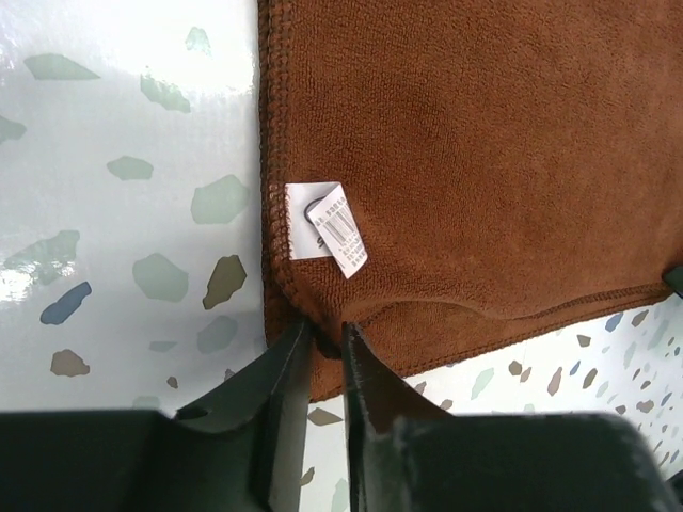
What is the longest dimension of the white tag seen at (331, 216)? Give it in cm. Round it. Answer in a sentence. In the real world, the longest dimension of the white tag seen at (331, 216) is about 3 cm.
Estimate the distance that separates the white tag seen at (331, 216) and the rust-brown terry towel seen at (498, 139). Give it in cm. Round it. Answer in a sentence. Taking depth into account, the white tag seen at (331, 216) and the rust-brown terry towel seen at (498, 139) are 8 cm apart.
